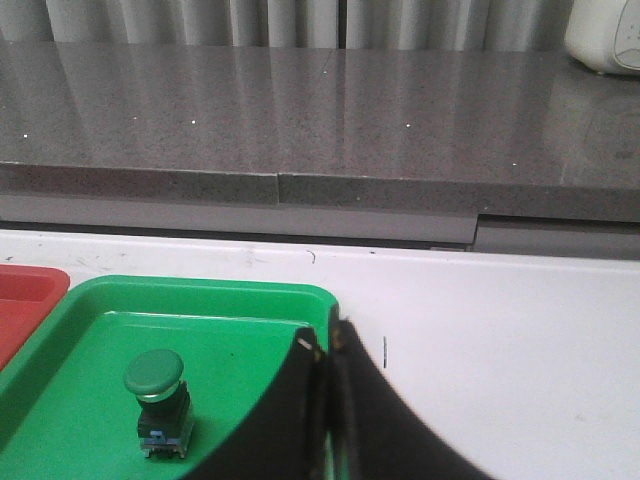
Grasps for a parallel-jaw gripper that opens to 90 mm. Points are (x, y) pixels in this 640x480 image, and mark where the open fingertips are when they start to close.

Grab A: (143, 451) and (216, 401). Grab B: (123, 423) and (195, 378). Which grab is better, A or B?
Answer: B

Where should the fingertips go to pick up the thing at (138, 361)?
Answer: [[116, 402], [203, 398]]

